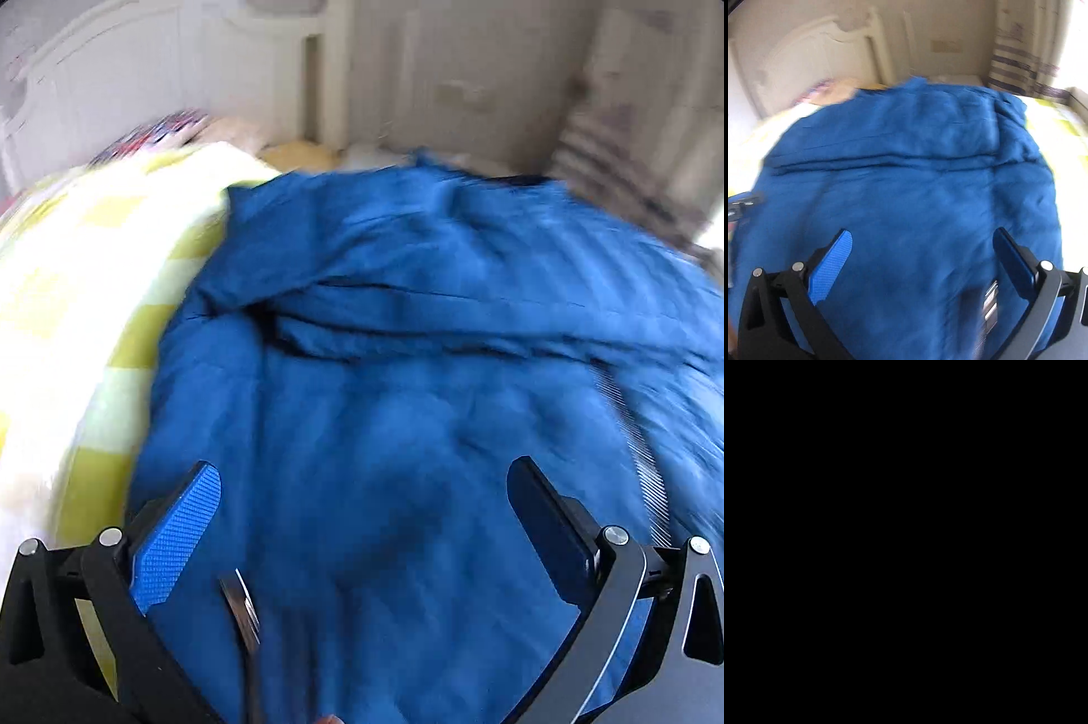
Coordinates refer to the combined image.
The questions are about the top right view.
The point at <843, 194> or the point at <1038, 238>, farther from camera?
Of the point at <843, 194> and the point at <1038, 238>, the more distant from the viewpoint is the point at <843, 194>.

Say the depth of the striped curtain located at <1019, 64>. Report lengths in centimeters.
From the lens, the striped curtain located at <1019, 64> is about 47.6 cm away.

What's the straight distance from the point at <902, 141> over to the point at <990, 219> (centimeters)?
The distance from the point at <902, 141> to the point at <990, 219> is 11.6 cm.

